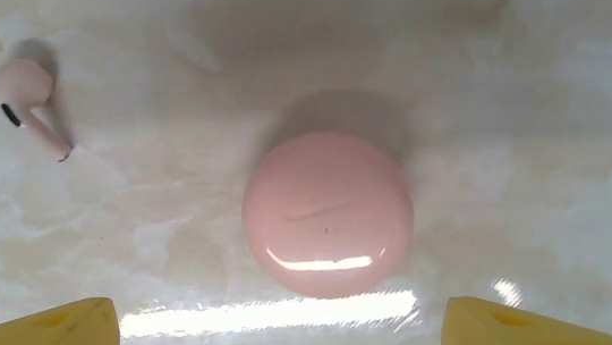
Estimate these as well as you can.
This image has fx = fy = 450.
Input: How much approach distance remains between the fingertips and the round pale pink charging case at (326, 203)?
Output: 3.5 centimeters.
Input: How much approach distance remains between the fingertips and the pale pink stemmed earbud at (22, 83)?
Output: 6.1 centimeters.
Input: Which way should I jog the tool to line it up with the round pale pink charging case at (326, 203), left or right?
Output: Right.
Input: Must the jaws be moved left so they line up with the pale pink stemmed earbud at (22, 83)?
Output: Yes.
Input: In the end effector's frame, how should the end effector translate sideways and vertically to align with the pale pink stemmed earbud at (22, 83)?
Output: 7.7 centimeters left; 3.3 centimeters up.
